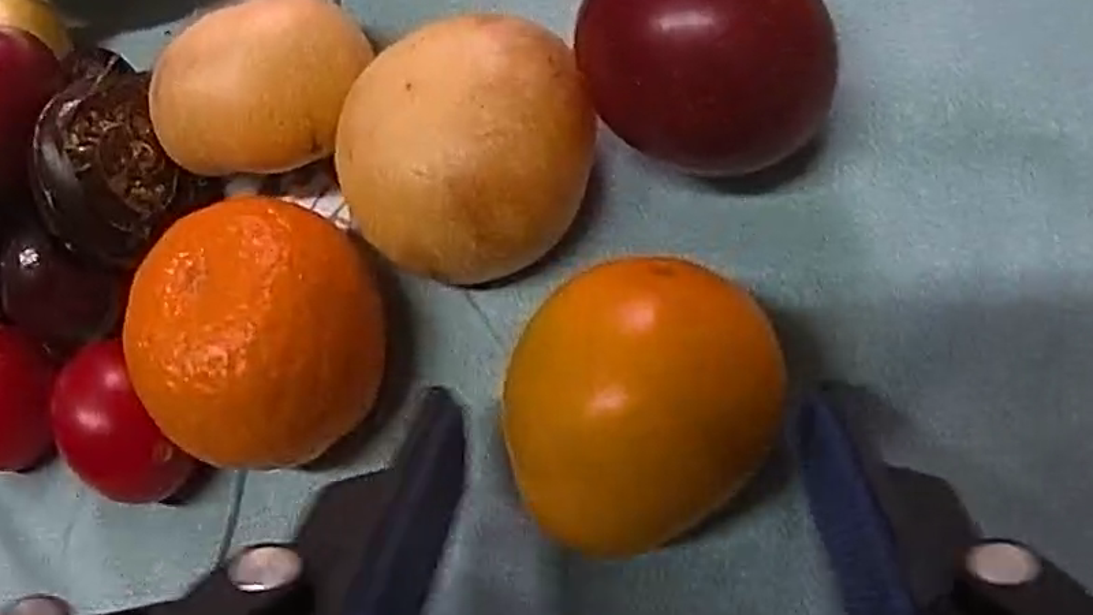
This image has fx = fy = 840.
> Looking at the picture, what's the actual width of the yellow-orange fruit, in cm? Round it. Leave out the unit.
4
